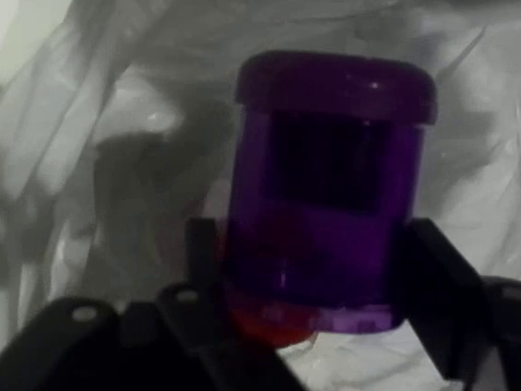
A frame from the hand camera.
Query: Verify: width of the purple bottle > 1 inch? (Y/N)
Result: Y
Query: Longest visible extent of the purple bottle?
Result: 2.3 inches
